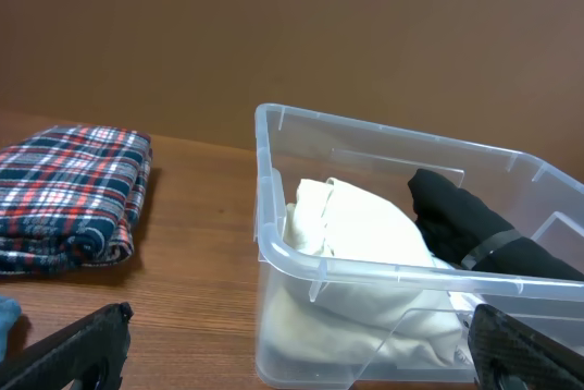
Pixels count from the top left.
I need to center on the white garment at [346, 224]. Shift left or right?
right
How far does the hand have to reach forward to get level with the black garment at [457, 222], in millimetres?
245 mm
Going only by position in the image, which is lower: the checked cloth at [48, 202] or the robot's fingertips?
the robot's fingertips
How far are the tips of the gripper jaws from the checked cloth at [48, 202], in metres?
0.30 m
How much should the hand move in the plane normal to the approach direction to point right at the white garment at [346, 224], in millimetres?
38 mm right and 83 mm down
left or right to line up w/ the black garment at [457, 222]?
right
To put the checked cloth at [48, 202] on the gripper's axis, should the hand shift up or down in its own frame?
down
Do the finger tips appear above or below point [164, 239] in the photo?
below
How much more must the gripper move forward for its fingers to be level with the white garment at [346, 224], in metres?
0.19 m
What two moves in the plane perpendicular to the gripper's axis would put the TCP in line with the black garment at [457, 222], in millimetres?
161 mm right and 112 mm down
